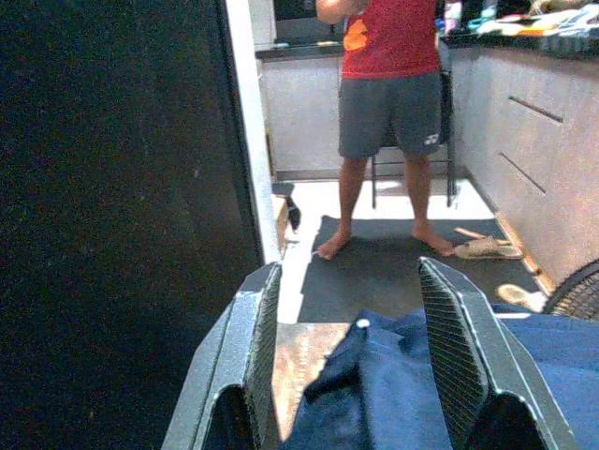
Would you say point (449, 375) is behind point (559, 108), depth-wise, from the camera's view?
Options: Yes | No
No

Would you say point (222, 34) is behind point (578, 197), depth-wise, from the camera's view?
Options: No | Yes
No

Would you say point (578, 150) is behind point (296, 263), depth-wise, from the camera's view?
Options: Yes | No
No

Between point (559, 108) and point (553, 140), what's the distance?
Options: 54 mm | 87 mm
87 mm

Say whether point (553, 140) is located less than 1500 mm from the camera that shot this.
Options: No | Yes
Yes

Between point (449, 375) and point (578, 150), what's the distance?
Options: 2481 mm | 1676 mm | 765 mm | 1132 mm
1132 mm

Point (222, 34) and point (578, 197): distance?
Options: 960 mm | 1642 mm | 328 mm | 561 mm
960 mm

